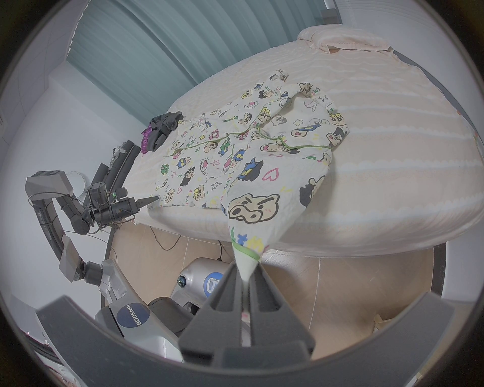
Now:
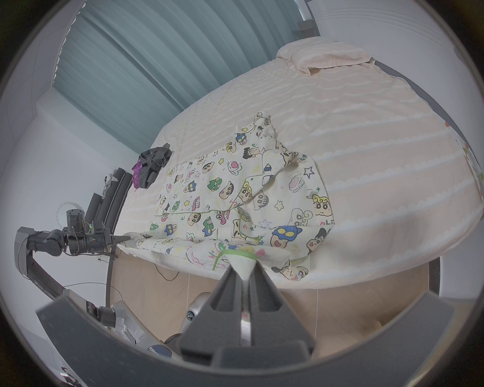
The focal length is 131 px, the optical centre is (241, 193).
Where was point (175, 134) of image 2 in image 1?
[188, 103]
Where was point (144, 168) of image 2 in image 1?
[153, 132]
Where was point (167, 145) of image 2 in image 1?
[179, 112]
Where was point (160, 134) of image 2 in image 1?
[173, 105]
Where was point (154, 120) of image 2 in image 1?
[167, 94]
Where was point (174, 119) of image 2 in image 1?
[188, 92]
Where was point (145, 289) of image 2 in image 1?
[142, 258]
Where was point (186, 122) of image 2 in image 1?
[200, 92]
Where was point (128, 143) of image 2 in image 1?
[139, 117]
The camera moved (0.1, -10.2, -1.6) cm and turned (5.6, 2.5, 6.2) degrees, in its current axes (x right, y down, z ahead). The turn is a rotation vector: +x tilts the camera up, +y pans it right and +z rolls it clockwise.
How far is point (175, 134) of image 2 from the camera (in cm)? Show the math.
Same point in image 1: (188, 103)
Lens distortion: too large to triangulate
Depth ~ 91.2 cm
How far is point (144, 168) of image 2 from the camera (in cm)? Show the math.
Same point in image 1: (153, 132)
Lens distortion: too large to triangulate
Depth ~ 69.5 cm
